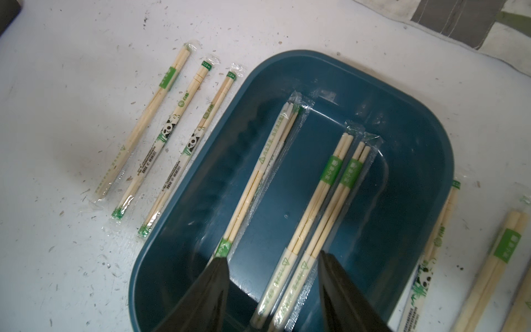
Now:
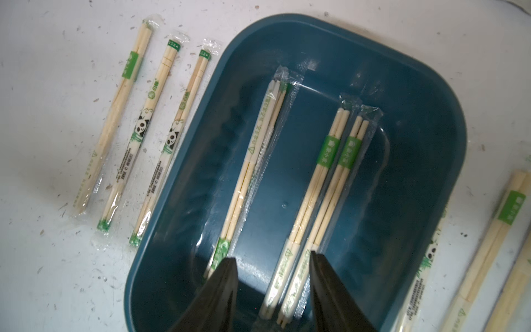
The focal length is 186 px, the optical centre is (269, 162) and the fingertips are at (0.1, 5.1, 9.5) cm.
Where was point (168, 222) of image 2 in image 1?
[177, 217]
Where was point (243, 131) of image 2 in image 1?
[256, 143]
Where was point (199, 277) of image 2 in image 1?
[197, 276]
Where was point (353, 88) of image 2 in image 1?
[358, 117]
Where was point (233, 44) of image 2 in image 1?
[257, 70]
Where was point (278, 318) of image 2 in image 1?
[269, 329]
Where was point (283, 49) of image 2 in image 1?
[298, 78]
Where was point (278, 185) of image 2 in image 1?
[282, 196]
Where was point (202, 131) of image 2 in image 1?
[221, 138]
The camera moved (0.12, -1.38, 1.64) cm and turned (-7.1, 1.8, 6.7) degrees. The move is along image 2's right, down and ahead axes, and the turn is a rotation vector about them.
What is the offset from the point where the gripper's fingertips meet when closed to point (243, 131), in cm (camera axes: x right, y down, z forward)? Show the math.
Match in image 1: (256, 143)
Lens distortion: small
Corrected for the turn = (256, 143) rotated by (7.1, -1.8, -6.7) degrees = (246, 121)
Disparity in y = 121 - 131 = -10 px
Pixels from centre = 121 - 162 = -41 px
Depth = (focal length * move down - pixels from centre * move ahead) / disparity = (186 * (-1.38) - (-41) * 1.64) / (-10) = (-256.68 - (-67.24)) / (-10) = -189.44 / (-10) = 18.9 cm
Right of the camera: about -2.6 cm
Down from the camera: about -3.0 cm
Offset = (right, down, depth) - fingertips = (-2.6, -3.0, 18.9) - (0.1, 5.1, 9.5) = (-2.7, -8.1, 9.4) cm
Would closing now pinch that exact spot? no
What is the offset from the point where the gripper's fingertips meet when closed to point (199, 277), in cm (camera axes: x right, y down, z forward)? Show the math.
Match in image 1: (197, 276)
Lens distortion: small
Corrected for the turn = (197, 276) rotated by (7.1, -1.8, -6.7) degrees = (207, 255)
Disparity in y = 255 - 277 = -22 px
Pixels from centre = 255 - 162 = 93 px
Depth = (focal length * move down - pixels from centre * move ahead) / disparity = (186 * (-1.38) - 93 * 1.64) / (-22) = (-256.68 - 152.52) / (-22) = -409.2 / (-22) = 18.6 cm
Right of the camera: about -7.0 cm
Down from the camera: about 10.7 cm
Offset = (right, down, depth) - fingertips = (-7.0, 10.7, 18.6) - (0.1, 5.1, 9.5) = (-7.1, 5.6, 9.1) cm
Would closing now pinch that exact spot? no
